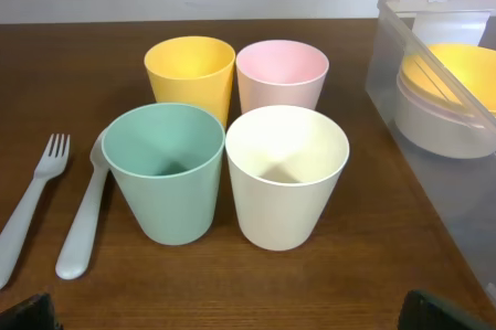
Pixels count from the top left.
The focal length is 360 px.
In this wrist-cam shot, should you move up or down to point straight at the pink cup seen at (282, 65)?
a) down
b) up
b
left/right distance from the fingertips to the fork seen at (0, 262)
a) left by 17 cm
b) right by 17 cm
a
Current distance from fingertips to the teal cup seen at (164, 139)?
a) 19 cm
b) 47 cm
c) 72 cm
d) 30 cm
a
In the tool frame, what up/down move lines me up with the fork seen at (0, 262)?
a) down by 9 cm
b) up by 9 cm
a
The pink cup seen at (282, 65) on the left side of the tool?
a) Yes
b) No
b
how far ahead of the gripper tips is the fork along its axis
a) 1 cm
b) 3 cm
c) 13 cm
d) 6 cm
c
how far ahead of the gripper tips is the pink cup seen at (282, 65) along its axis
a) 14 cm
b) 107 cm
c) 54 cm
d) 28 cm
d
